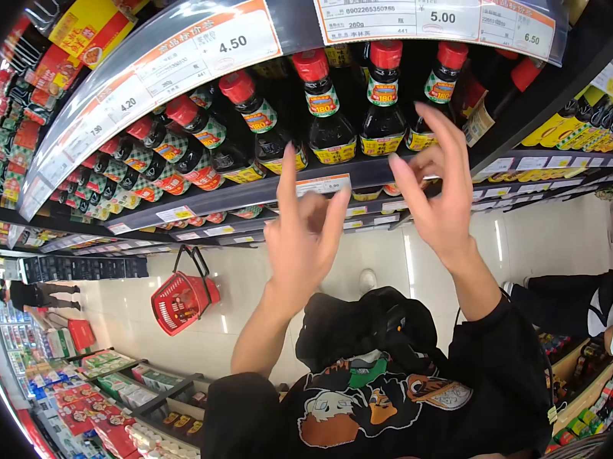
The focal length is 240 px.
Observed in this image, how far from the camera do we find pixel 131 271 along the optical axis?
144.1 cm

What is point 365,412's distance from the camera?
225 millimetres

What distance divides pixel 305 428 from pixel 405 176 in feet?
1.05

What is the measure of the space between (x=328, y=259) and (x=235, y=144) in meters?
0.19

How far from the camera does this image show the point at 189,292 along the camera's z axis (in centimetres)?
144.6

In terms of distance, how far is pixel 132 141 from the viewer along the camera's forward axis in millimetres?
266

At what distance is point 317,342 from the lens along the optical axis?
0.51 m

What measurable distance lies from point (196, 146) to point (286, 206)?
19.9 centimetres

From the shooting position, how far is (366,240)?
129.9 centimetres

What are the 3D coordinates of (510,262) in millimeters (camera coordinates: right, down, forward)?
(1435, 246, 1181)

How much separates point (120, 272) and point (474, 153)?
2.02 meters

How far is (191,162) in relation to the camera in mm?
318

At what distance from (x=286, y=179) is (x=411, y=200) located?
12.6 centimetres

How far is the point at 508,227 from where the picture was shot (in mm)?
1858

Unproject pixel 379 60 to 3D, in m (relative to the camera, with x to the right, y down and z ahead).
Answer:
(0.068, -0.160, 0.172)

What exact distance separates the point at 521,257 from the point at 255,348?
192.5 cm

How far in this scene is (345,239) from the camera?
1.34 m

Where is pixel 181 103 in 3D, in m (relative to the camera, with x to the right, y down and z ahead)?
(-0.129, -0.128, 0.191)
